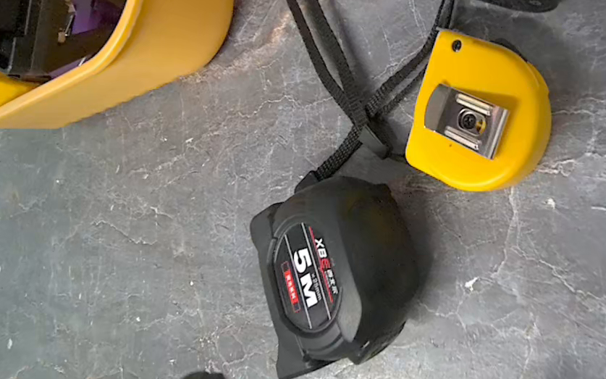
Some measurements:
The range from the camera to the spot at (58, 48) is 0.312 metres.
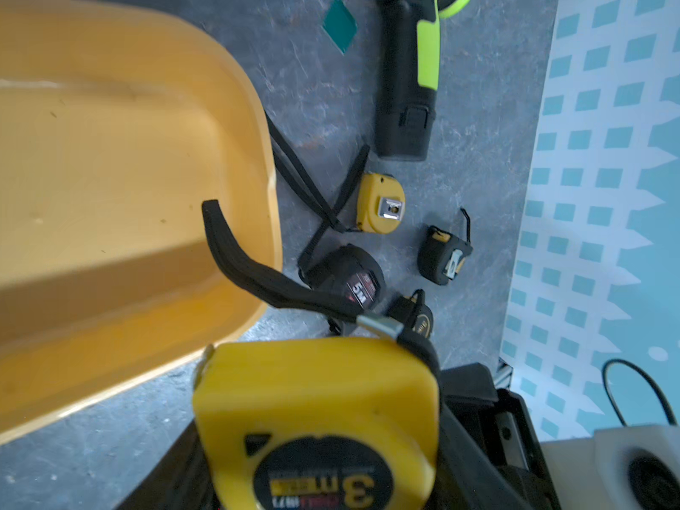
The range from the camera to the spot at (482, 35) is 0.375 metres.
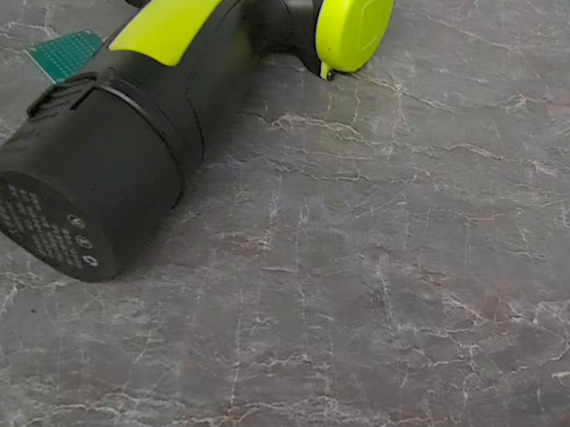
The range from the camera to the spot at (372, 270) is 0.219 metres.
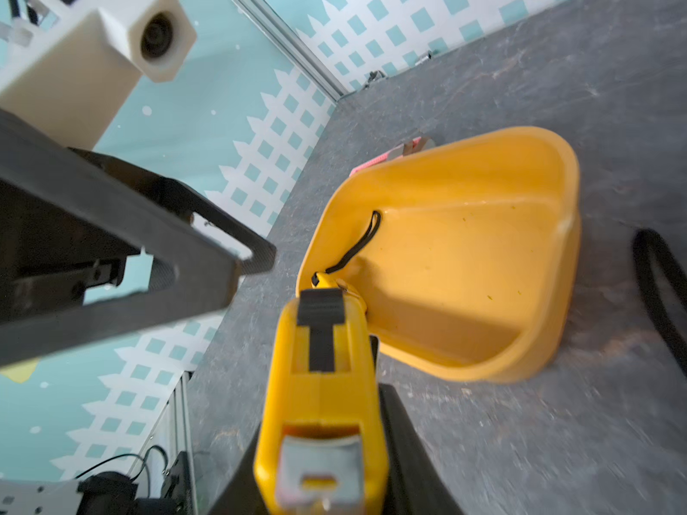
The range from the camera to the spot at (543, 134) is 0.187 metres.
